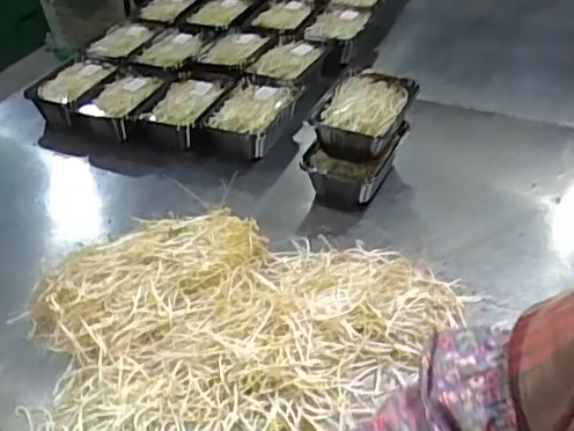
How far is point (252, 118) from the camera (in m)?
1.135
